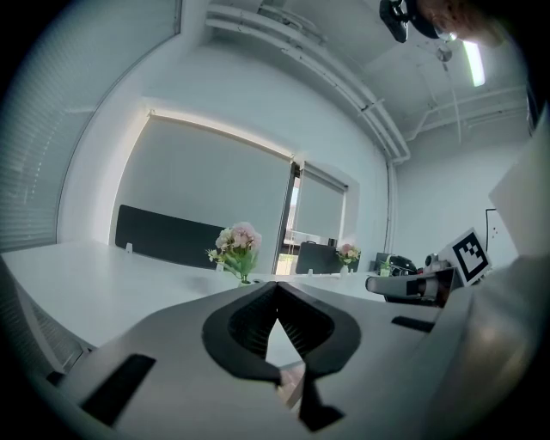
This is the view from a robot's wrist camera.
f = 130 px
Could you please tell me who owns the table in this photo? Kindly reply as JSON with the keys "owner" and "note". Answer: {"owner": null, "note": "I can't tell who owns the table from the photo."}
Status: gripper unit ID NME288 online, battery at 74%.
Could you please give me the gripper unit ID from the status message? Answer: NME288
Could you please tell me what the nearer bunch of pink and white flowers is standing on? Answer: On a white table.
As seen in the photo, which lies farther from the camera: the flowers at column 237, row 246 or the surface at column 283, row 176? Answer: The surface at column 283, row 176.
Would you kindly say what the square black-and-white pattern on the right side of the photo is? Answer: It looks like a printed fiducial marker, of the kind that cameras use for tracking.
